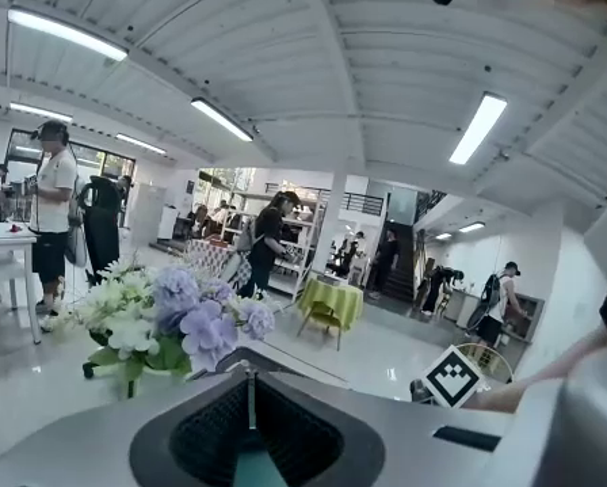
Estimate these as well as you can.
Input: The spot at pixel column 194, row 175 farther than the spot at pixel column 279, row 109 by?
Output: 224 centimeters.
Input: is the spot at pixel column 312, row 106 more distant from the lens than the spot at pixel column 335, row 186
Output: No.
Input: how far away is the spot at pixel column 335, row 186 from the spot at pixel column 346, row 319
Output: 277 centimeters.
